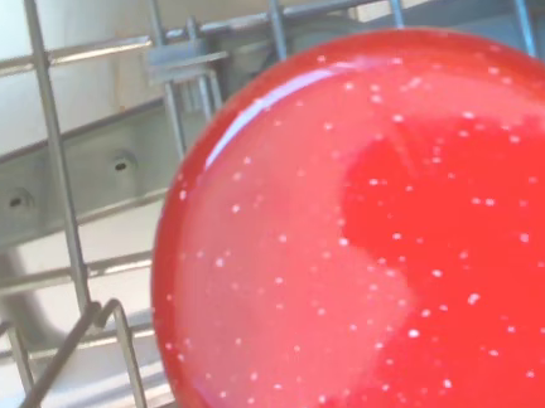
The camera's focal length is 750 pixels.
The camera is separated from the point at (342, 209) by eleven centimetres.
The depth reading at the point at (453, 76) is eleven centimetres.
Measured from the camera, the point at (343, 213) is eleven centimetres away.
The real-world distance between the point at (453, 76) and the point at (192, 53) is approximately ten centimetres.
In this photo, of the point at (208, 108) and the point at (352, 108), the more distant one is the point at (208, 108).
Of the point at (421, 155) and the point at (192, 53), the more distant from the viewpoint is the point at (192, 53).
